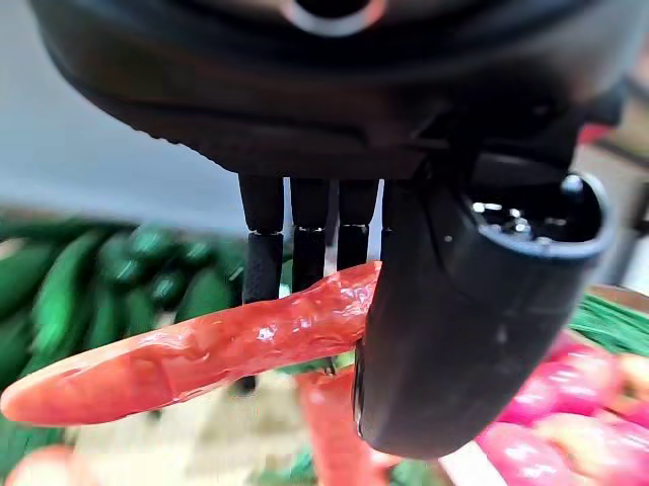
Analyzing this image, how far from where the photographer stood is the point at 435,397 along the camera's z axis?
70 millimetres

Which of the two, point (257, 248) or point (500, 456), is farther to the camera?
point (500, 456)

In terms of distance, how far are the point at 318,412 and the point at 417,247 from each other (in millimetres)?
134

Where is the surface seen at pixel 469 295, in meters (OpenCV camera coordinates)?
(0.024, 0.007, 0.056)

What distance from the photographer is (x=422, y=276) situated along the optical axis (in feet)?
0.200

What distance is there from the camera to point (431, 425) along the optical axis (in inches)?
3.00

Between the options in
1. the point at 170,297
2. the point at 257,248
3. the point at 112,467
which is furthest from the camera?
the point at 170,297

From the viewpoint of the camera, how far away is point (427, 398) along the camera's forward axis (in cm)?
7.2

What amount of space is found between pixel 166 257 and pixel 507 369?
362mm

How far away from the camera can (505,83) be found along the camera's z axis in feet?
0.151

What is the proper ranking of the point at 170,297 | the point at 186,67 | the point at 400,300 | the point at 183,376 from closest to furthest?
the point at 186,67 → the point at 400,300 → the point at 183,376 → the point at 170,297

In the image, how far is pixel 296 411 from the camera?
26.2cm

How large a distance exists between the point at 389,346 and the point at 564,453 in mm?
257

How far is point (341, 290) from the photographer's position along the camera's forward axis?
122 mm

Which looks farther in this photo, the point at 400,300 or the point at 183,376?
the point at 183,376

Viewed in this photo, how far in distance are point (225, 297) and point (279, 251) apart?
0.207 meters

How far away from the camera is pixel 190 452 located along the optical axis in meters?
0.209

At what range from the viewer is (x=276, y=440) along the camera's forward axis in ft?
0.751

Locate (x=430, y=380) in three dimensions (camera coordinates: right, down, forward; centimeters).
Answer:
(2.0, 2.8, 6.8)

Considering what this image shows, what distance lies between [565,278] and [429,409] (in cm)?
4.2

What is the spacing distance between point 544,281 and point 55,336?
1.045 feet

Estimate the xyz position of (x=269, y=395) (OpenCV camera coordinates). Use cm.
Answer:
(-6.4, 12.5, 27.5)

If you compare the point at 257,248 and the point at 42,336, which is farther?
the point at 42,336
